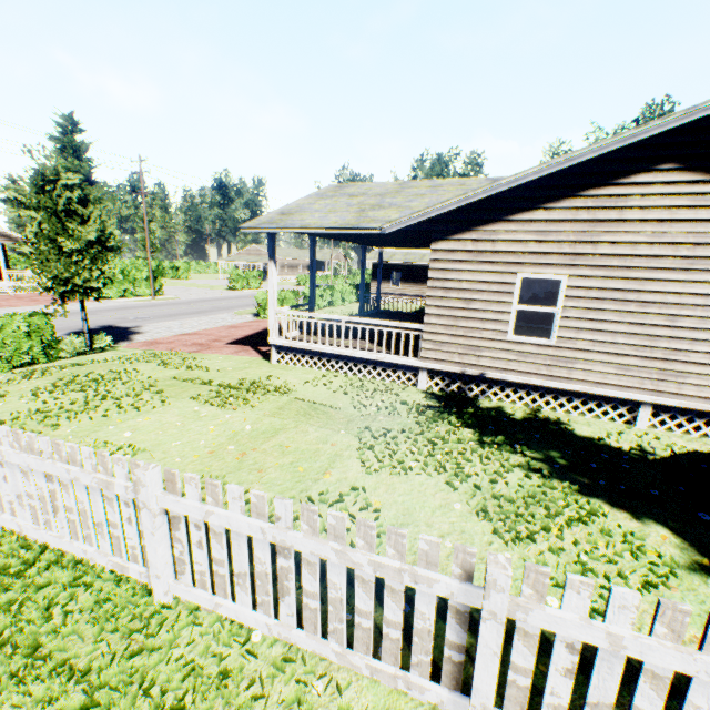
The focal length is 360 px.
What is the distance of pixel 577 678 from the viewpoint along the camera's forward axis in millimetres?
2424

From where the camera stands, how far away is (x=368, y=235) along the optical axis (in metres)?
11.5

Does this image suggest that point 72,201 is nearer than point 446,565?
No

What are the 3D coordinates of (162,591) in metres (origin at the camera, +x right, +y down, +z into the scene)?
(-1.54, 1.90, 2.84)

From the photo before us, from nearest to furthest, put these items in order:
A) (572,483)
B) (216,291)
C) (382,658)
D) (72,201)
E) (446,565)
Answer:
(382,658) < (446,565) < (572,483) < (72,201) < (216,291)

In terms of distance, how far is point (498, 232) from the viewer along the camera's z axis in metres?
8.30

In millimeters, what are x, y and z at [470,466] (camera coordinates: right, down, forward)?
(1582, 1521, 4844)

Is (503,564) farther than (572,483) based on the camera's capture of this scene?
No

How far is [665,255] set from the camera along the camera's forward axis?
7199mm

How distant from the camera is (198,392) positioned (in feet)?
25.8

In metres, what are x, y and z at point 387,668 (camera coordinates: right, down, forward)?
(0.21, 2.00, 2.27)

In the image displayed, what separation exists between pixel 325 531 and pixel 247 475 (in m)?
1.52

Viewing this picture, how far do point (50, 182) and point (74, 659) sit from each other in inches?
591

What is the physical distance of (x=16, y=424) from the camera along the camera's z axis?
20.5 feet

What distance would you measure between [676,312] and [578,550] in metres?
6.52

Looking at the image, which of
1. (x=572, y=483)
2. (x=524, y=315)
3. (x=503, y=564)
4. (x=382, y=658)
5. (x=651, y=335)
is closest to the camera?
(x=503, y=564)

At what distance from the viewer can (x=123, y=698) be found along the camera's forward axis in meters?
2.21

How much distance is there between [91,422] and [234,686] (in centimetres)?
557

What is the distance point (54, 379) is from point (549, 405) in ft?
41.3

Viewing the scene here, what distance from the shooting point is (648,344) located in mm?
7617

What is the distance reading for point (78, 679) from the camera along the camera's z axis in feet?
7.77

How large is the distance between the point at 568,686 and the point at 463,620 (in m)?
0.59

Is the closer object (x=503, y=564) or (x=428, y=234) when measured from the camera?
(x=503, y=564)
